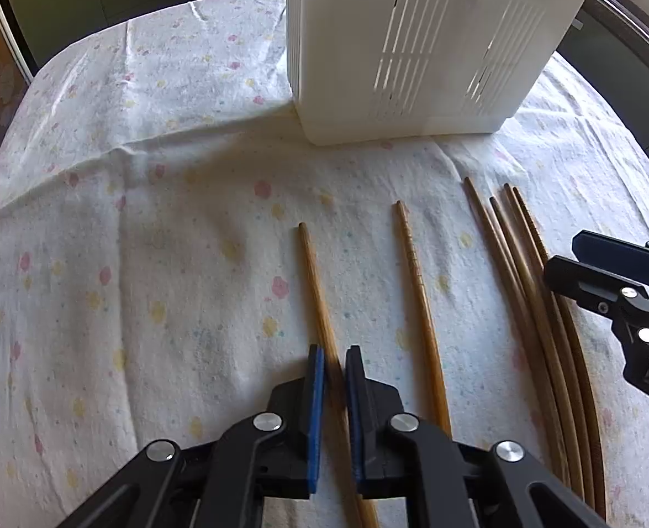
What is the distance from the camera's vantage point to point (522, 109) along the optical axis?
21.0 cm

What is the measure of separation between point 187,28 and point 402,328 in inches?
11.68

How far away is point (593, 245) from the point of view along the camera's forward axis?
140 mm

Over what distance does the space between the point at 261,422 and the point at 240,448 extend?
0.034 ft

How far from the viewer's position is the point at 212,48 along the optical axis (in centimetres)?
21.4

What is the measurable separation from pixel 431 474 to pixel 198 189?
15.1 cm

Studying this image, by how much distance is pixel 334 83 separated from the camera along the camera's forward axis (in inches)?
5.24

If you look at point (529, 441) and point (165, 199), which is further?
point (165, 199)

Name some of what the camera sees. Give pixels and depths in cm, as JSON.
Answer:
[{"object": "tablecloth", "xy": [140, 243], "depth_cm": 14.3}, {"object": "white slotted utensil holder", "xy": [433, 17], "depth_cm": 10.5}]

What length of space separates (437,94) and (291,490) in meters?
0.17

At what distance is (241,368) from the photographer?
0.12 meters

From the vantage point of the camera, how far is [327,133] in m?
0.16

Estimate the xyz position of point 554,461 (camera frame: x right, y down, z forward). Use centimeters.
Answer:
(10.8, 9.2, 11.2)

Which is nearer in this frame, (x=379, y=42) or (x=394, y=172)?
(x=379, y=42)

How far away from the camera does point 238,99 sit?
0.18 m

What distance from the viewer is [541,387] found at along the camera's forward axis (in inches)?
5.01

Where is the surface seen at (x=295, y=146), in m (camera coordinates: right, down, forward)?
(-0.015, -0.062, 0.170)

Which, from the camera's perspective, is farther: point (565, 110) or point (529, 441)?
point (565, 110)
